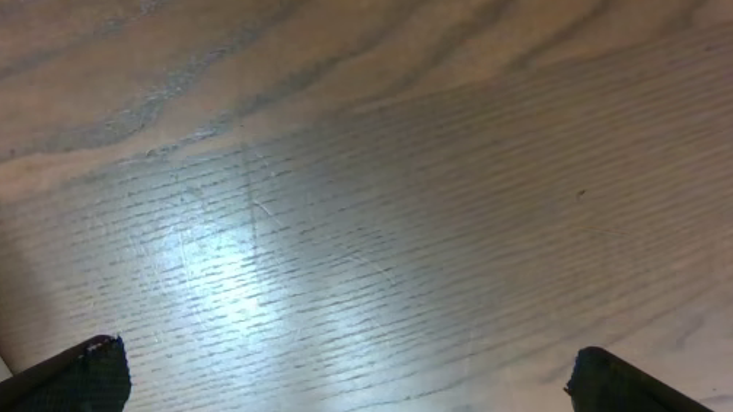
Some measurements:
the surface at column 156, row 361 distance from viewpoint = 9.2 inches
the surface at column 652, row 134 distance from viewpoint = 8.6 inches
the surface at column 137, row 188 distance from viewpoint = 7.8 inches
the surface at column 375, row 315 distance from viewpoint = 9.4 inches
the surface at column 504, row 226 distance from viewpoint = 9.0 inches
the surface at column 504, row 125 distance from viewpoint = 8.2 inches
